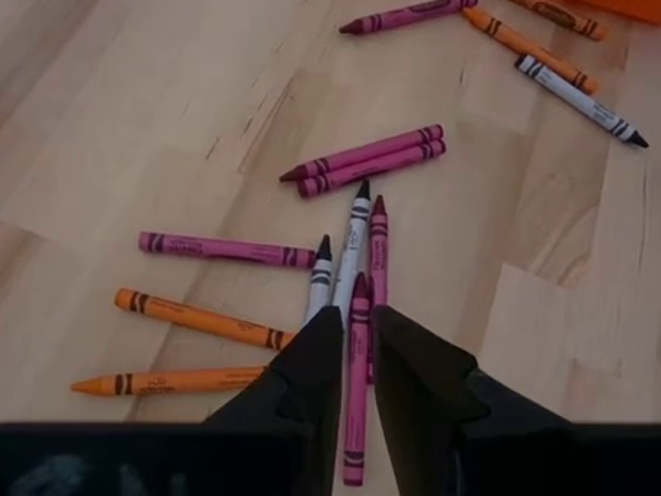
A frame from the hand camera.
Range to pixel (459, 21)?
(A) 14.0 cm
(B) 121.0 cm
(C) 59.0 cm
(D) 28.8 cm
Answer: (D)
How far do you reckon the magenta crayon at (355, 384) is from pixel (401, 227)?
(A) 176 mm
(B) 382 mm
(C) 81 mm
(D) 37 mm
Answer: (C)
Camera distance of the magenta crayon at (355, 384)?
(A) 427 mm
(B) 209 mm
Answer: (B)
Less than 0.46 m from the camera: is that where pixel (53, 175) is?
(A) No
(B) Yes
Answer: (B)
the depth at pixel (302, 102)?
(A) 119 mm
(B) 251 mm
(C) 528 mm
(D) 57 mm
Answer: (B)
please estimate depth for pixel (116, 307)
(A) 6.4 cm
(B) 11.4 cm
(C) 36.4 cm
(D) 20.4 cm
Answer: (D)
